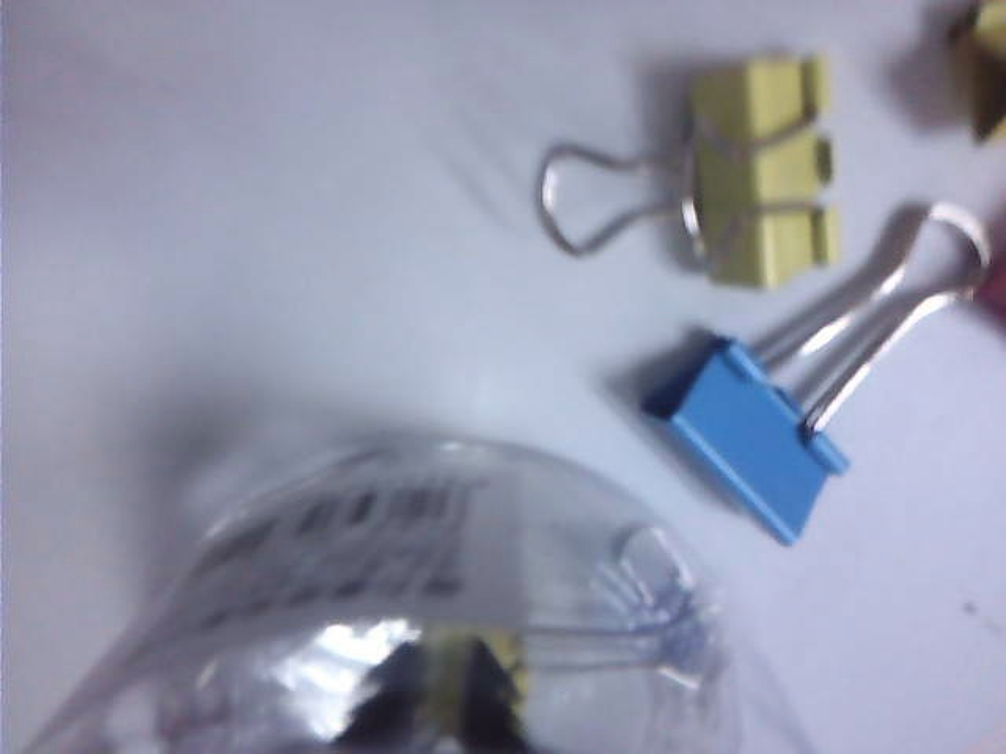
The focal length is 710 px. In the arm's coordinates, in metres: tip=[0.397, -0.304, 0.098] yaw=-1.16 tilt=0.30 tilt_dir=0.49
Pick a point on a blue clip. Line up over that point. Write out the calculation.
Blue clip: at (739, 423)
Spot straight below the gripper: (459, 603)
Error right in the image ≈ 0.038 m
Error up in the image ≈ 0.032 m
Image right, in the arm's axes = (cos(yaw), sin(yaw)) = (cos(-1.16), sin(-1.16)) = (0.399, -0.917)
Image up, in the arm's axes = (-sin(yaw), cos(yaw)) = (0.917, 0.399)
Move = error right × image right + error up × image up = 0.038 × (0.399, -0.917) + 0.032 × (0.917, 0.399) = (0.045, -0.022) m
New position = tip + move = (0.397, -0.304) + (0.045, -0.022) = (0.442, -0.326) m
Distance to move = √(0.045² + (-0.022)²) = 0.050 m
Already lined up (within 0.02 m)? 0.050 ≥ 0.02, so no
